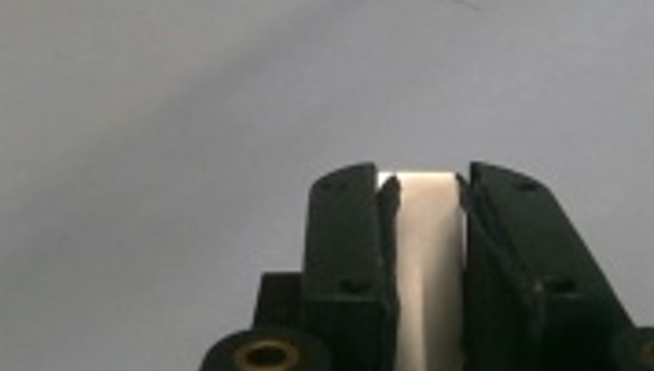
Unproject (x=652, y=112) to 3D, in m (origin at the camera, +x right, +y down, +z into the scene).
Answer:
(0.075, -0.017, 0.181)

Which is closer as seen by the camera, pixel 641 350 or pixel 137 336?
pixel 641 350

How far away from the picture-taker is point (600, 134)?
178 mm

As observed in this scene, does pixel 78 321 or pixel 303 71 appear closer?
pixel 78 321

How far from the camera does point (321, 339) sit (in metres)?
0.08

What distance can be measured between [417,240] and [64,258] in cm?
9.2

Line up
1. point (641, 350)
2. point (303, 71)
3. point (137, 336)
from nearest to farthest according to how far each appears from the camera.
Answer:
point (641, 350), point (137, 336), point (303, 71)

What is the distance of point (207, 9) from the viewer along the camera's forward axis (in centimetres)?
18.6

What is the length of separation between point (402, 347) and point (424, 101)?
0.323 feet

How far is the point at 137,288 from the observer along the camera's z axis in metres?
0.16

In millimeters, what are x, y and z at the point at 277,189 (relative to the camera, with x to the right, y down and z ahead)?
(-10, 1, 169)

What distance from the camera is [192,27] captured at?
18.3 centimetres

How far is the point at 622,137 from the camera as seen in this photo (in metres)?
0.18

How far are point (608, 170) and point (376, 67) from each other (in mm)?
56

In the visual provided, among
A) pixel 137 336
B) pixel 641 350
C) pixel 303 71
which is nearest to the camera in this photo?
pixel 641 350

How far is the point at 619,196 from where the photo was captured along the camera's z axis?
0.565 ft

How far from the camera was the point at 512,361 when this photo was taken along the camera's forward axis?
78mm

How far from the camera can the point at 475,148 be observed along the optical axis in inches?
6.90

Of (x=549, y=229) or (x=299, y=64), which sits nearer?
(x=549, y=229)

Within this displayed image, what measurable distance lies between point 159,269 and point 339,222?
0.264ft

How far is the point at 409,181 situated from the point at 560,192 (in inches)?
3.40

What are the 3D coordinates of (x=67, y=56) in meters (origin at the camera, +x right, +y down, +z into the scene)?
(-0.057, -0.029, 0.178)
